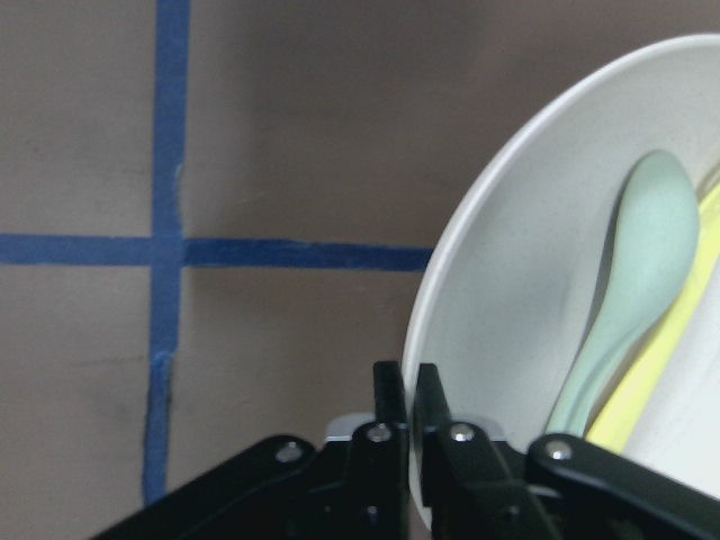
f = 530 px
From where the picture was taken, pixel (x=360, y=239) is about 20.3 centimetres away.
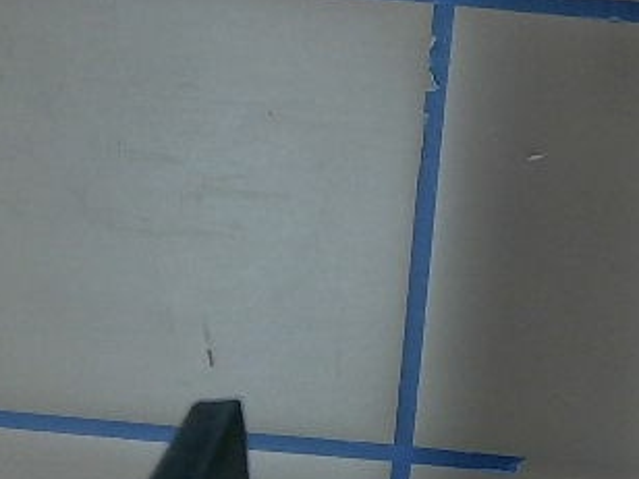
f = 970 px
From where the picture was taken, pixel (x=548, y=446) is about 50.1 centimetres away.
